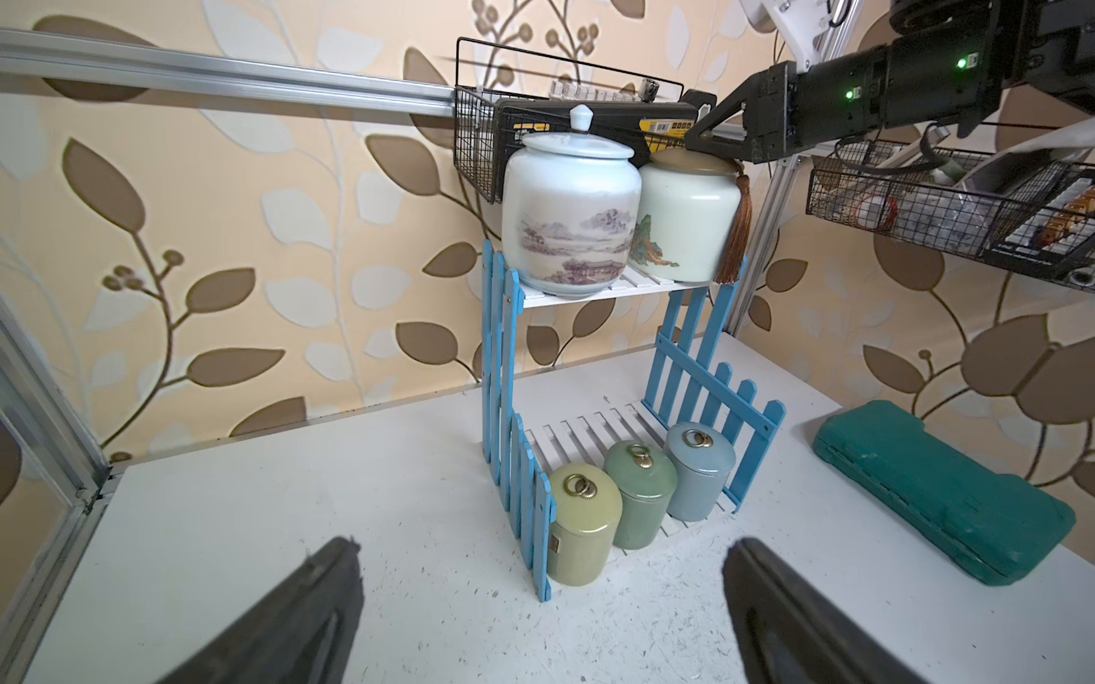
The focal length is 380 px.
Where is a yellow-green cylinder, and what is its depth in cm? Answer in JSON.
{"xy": [583, 533], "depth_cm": 35.2}
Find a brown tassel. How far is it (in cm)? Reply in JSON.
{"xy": [734, 237], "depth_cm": 39.4}
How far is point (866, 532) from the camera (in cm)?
50.5
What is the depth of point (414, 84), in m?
0.444
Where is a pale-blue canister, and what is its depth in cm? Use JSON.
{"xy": [569, 226], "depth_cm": 30.5}
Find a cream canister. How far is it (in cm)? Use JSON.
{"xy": [682, 218], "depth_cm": 38.2}
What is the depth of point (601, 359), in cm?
78.9
